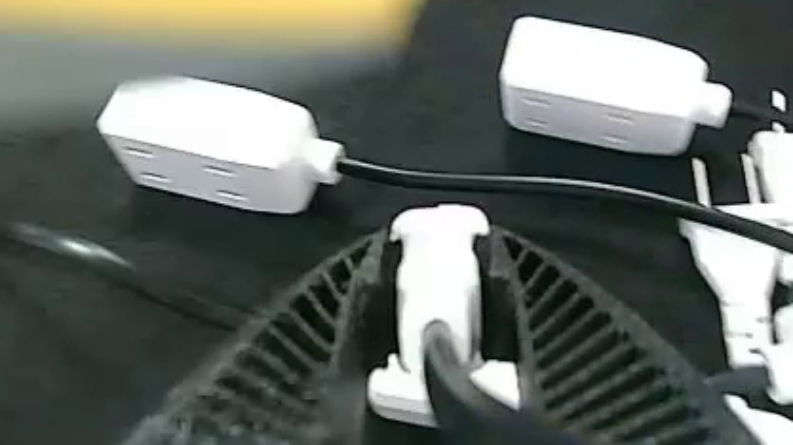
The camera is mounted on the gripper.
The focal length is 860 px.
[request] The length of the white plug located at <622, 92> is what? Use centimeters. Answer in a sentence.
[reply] Measured along its longest side, the white plug located at <622, 92> is about 5.7 cm.
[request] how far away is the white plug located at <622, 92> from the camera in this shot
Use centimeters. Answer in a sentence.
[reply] Measured from the camera, the white plug located at <622, 92> is 20.8 cm away.
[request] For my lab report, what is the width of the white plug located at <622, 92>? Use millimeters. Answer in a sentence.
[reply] A gripper closing on the white plug located at <622, 92> needs an opening of about 30 mm.
